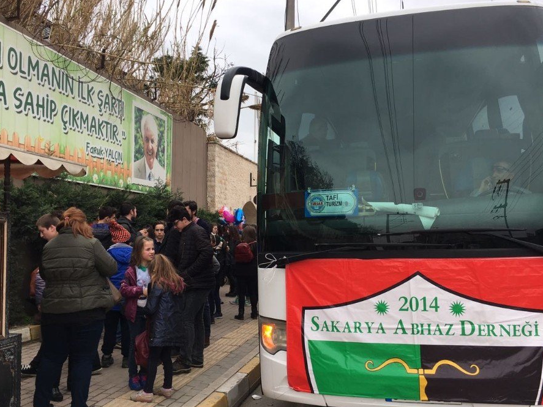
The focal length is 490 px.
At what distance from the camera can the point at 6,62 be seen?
7.87 metres

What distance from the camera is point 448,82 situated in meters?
3.52

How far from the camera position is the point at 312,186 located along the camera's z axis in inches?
145

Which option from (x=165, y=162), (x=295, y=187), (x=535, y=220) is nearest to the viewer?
(x=535, y=220)

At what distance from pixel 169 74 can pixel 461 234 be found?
11.3 metres

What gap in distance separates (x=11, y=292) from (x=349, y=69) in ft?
17.7

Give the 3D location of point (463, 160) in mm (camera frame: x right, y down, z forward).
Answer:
(1317, -294, 3360)

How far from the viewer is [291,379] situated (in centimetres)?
353

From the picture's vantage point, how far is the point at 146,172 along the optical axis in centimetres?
1212

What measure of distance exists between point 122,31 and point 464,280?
33.3 feet

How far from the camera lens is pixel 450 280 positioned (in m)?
3.20

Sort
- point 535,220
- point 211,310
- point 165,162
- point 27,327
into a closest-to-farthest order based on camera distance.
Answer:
point 535,220 → point 27,327 → point 211,310 → point 165,162

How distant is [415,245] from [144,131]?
992 centimetres

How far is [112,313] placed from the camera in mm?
5576

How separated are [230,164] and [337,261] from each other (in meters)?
14.9

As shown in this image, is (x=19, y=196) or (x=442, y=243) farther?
(x=19, y=196)

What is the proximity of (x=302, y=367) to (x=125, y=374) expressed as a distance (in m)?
2.60

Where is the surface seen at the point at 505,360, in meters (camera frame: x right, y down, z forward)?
(1.49, 1.00, 3.10)

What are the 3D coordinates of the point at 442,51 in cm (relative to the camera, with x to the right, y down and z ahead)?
(126, -112, 361)

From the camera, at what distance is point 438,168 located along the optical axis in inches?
133

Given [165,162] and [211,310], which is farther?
[165,162]

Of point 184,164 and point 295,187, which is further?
point 184,164

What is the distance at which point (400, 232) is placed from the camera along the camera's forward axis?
333 centimetres
